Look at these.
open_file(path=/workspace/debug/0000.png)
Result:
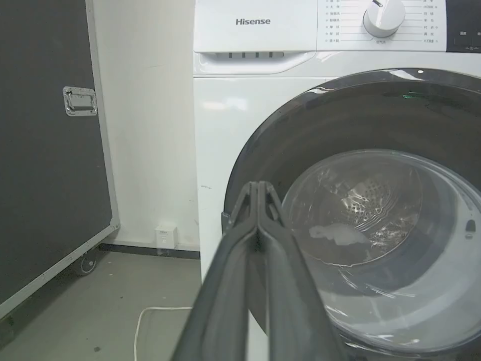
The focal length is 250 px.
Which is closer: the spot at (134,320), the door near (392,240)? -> the door near (392,240)
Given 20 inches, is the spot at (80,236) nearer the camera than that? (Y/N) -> N
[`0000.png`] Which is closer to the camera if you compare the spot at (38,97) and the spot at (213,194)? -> the spot at (213,194)
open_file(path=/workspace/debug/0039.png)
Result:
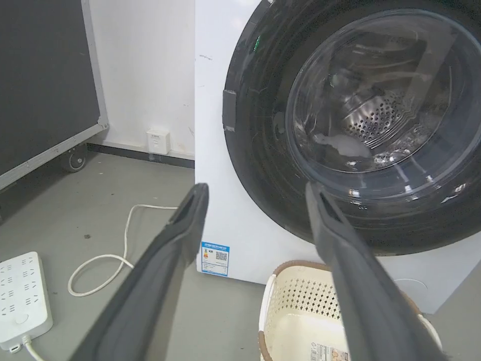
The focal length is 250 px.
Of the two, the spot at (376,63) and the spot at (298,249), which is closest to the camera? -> the spot at (376,63)
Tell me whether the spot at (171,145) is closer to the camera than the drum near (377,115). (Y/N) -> N
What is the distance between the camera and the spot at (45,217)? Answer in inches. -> 33.4 inches
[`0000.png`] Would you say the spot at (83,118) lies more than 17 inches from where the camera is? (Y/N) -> Y
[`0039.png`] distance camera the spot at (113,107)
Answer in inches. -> 43.4 inches
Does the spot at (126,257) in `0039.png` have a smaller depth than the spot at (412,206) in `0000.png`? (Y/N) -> N
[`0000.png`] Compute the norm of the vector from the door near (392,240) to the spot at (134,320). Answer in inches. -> 33.6 inches
